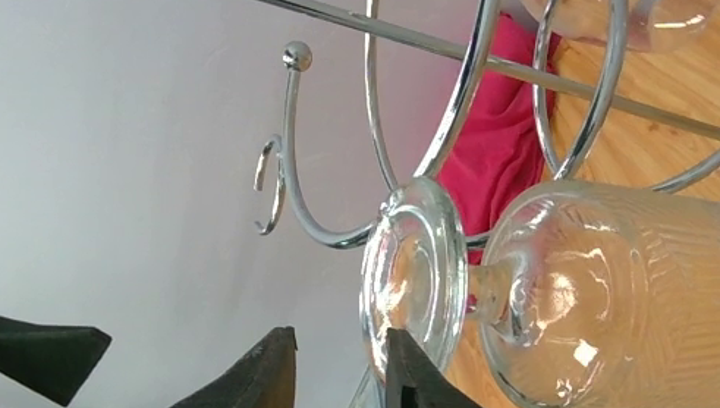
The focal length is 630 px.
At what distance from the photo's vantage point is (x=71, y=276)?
2.463ft

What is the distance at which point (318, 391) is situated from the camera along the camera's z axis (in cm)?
91.4

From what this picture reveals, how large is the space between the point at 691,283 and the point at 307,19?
20.12 inches

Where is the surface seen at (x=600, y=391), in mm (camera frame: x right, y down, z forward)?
(60, 46, 152)

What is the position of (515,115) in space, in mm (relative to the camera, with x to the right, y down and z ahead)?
(137, -77, 563)

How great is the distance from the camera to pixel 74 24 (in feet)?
1.924

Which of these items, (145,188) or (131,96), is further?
(145,188)

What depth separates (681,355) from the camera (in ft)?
0.499

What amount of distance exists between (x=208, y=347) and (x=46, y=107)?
0.371m

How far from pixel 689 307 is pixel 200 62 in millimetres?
548

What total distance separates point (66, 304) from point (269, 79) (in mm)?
393

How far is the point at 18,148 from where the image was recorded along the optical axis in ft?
2.136

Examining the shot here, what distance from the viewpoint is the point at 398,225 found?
16.3 cm

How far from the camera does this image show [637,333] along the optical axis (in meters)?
0.148

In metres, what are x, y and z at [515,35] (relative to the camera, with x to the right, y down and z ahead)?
(0.139, -0.149, 0.576)

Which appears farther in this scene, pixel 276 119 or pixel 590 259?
pixel 276 119

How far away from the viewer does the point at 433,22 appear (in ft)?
2.028

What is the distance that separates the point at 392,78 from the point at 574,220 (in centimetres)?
50.5

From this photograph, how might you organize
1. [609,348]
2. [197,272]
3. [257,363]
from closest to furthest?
[257,363], [609,348], [197,272]

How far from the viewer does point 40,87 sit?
61.6cm

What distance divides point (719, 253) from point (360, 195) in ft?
1.886

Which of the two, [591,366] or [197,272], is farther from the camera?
[197,272]

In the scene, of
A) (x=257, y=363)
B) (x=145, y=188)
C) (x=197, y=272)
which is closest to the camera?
(x=257, y=363)
